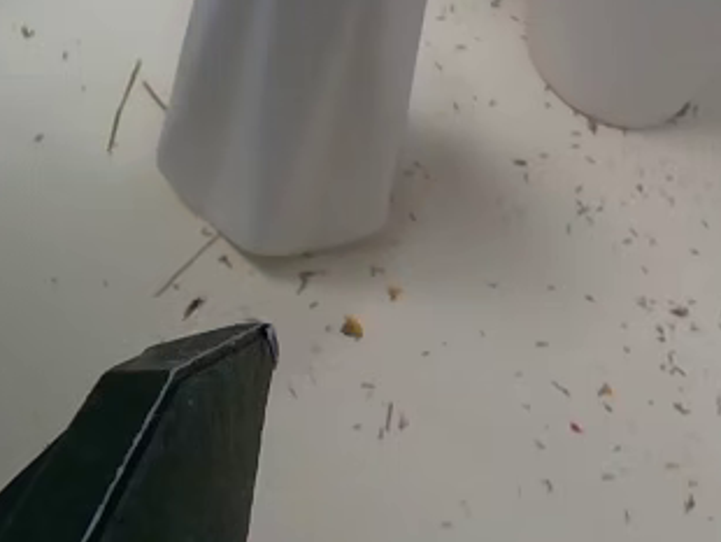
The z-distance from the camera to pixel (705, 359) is 323mm.
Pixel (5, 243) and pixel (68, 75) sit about 66mm from each other.
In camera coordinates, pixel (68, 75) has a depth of 325mm.
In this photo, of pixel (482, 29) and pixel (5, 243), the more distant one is pixel (482, 29).
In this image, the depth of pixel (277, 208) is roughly 287mm.
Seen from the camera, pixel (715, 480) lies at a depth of 301mm.
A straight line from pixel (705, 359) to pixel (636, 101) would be 105mm long.
